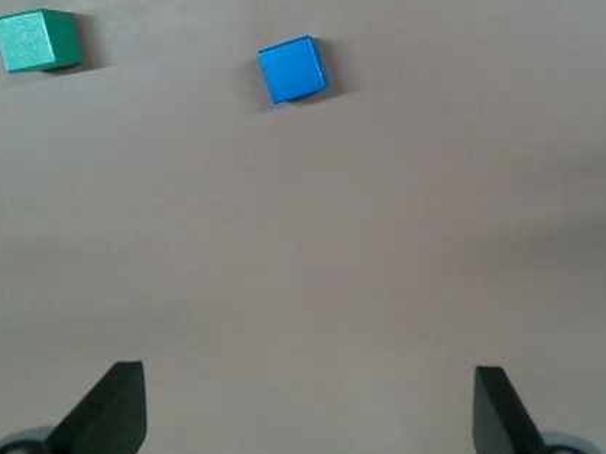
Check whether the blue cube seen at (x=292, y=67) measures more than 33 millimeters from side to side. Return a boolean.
True
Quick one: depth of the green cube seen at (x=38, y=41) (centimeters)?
50.0 centimeters.
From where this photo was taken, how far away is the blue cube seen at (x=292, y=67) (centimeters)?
Estimated at 49.5 centimeters.
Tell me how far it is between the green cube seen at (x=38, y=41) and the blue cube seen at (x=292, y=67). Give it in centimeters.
Around 23.1 centimeters, point to point.
